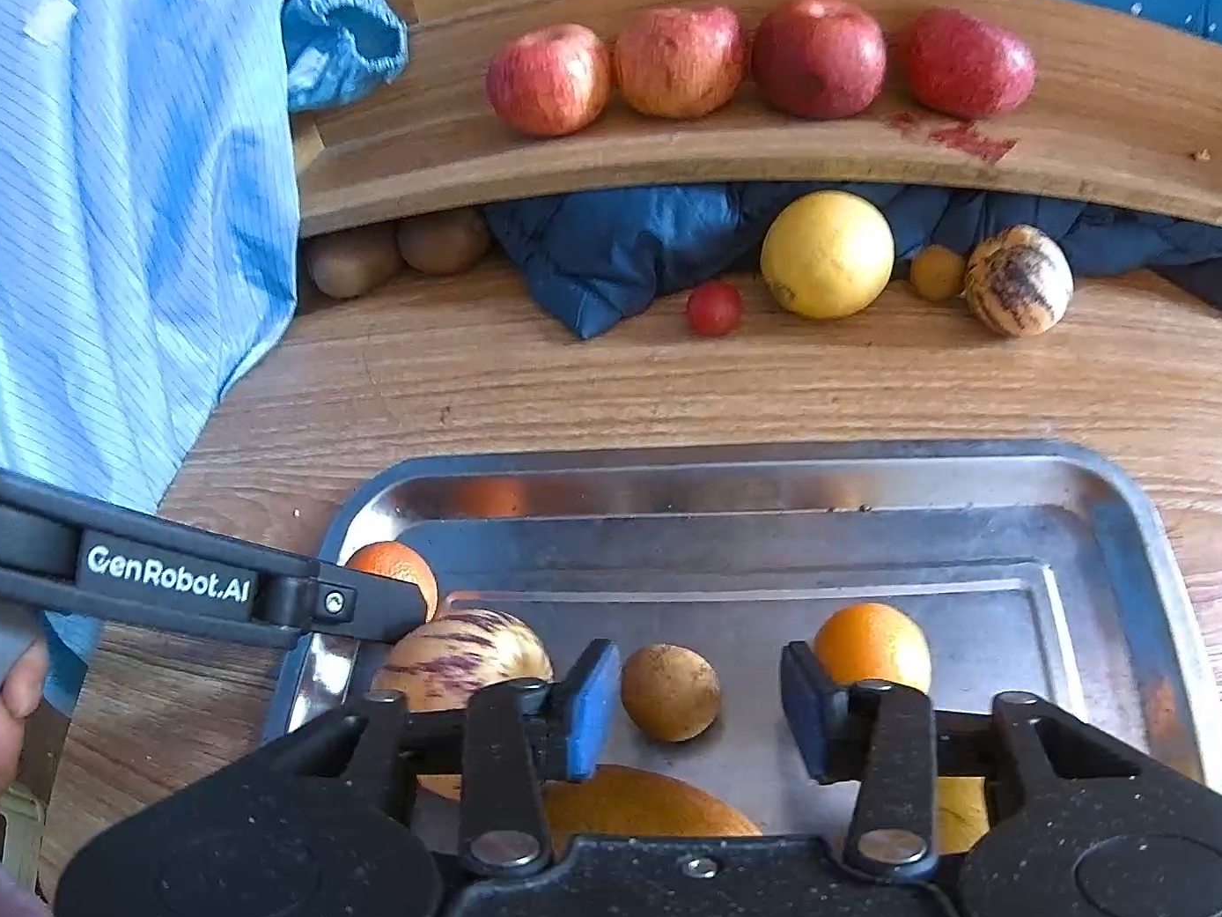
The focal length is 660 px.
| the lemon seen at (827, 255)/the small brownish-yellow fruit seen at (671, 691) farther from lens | lemon |
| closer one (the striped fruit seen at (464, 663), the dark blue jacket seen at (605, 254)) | striped fruit |
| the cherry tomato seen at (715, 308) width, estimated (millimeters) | 25 |
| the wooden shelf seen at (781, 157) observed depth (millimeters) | 256 |
